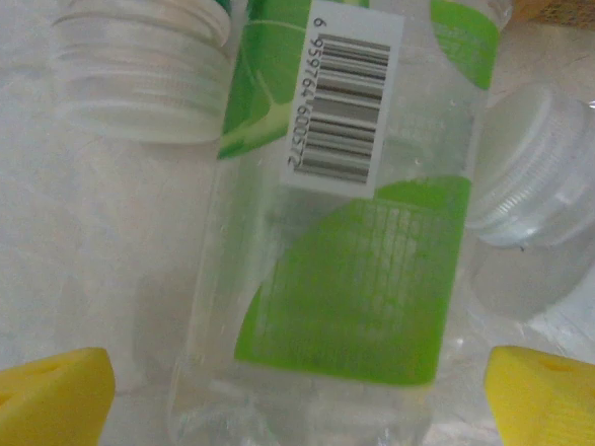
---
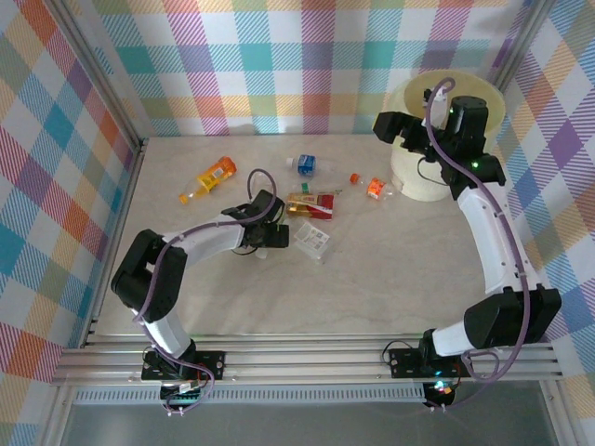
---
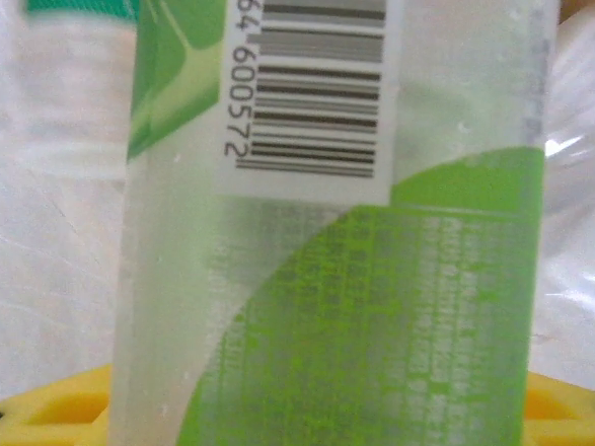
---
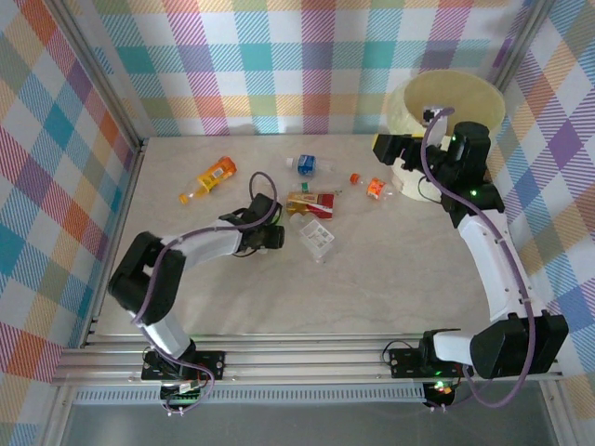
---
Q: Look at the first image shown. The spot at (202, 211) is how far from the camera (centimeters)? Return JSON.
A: {"value_cm": 12.7}
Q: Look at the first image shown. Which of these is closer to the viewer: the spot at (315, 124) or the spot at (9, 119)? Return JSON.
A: {"value": "spot at (315, 124)"}
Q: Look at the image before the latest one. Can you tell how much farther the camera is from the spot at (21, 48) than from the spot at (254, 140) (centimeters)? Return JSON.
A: {"value_cm": 3.0}
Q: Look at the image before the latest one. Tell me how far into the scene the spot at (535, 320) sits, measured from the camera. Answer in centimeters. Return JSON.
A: {"value_cm": 13.2}
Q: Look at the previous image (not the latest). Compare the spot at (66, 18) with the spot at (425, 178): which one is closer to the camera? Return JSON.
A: {"value": "spot at (425, 178)"}
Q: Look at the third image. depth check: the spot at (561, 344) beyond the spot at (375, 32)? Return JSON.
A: {"value": true}
